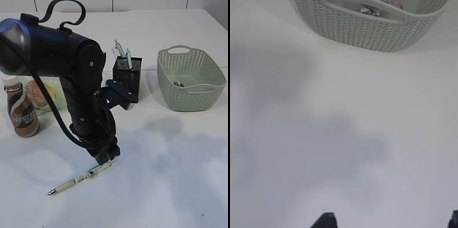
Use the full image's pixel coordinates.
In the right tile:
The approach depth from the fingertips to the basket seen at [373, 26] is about 0.228 metres.
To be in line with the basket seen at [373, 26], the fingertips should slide 0.011 metres to the left.
